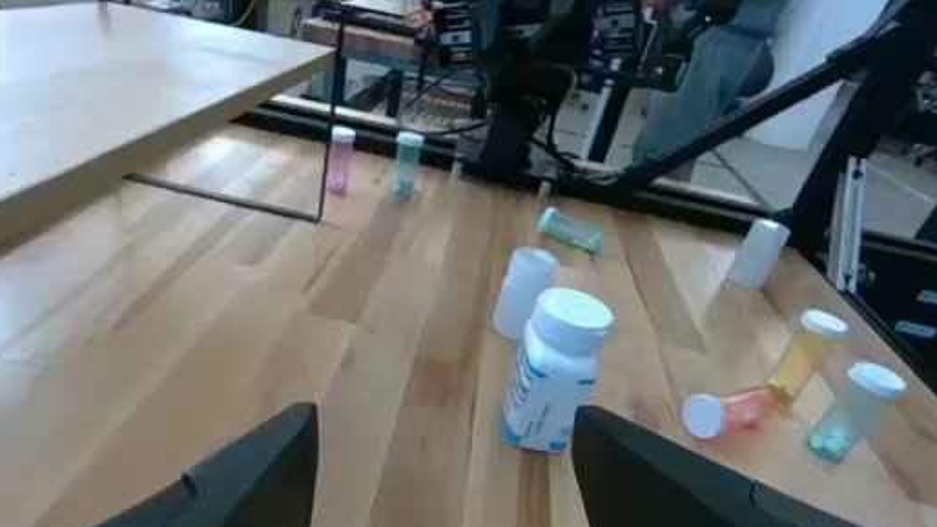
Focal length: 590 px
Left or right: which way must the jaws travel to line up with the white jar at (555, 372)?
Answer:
right
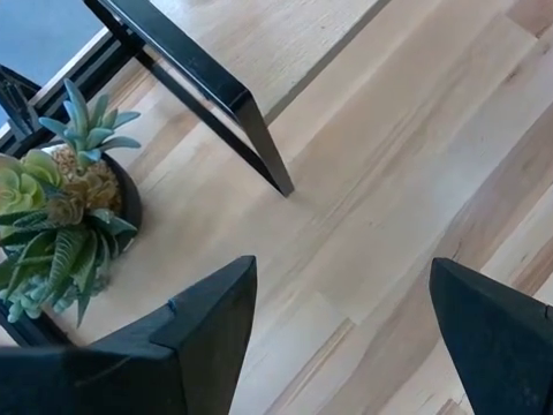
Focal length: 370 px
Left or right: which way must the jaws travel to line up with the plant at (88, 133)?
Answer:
left
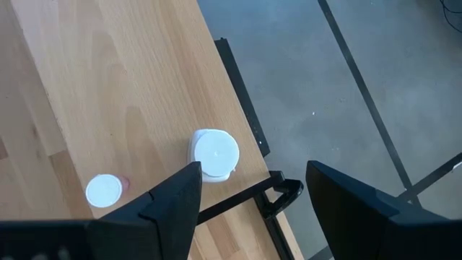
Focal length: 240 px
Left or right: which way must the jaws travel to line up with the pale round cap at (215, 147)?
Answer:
left
